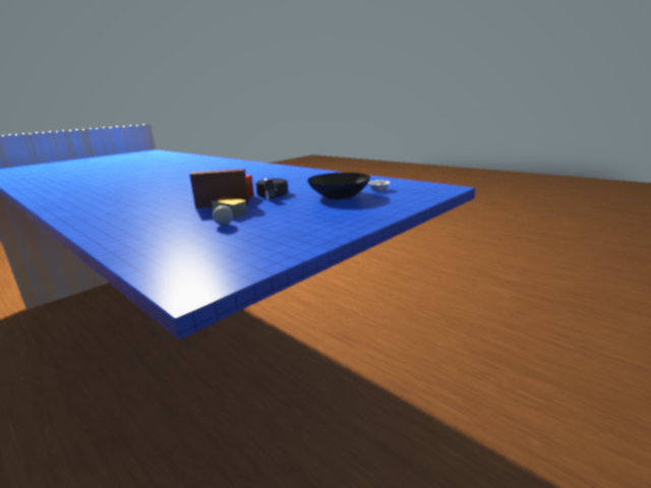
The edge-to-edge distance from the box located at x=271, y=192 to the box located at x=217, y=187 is 1.7 in.
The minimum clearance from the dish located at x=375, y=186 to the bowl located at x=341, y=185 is 0.8 in.
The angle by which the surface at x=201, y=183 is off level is 90 deg.
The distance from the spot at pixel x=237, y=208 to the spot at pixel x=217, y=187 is 4.6 in.
